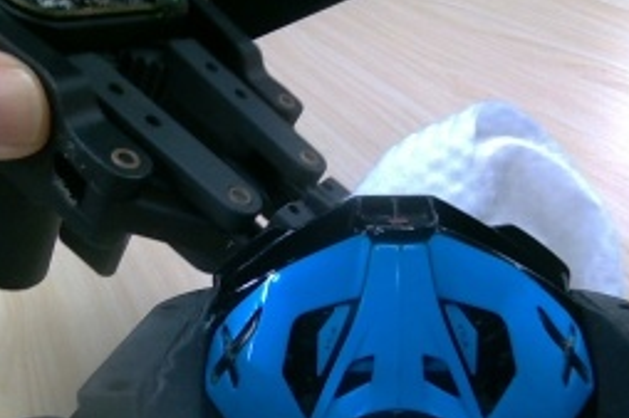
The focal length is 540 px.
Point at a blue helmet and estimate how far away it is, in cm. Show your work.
Position in the image: (399, 384)
Endpoints: (206, 390), (590, 390)
Span in pixels = 590 - 206 = 384 px
Physical span ~ 5.6 cm
Depth = focal length * physical span / span in pixels = 540 * 5.6 / 384 = 7.9 cm
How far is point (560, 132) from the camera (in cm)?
34.3
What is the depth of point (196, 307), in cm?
8.6
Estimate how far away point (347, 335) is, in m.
0.07
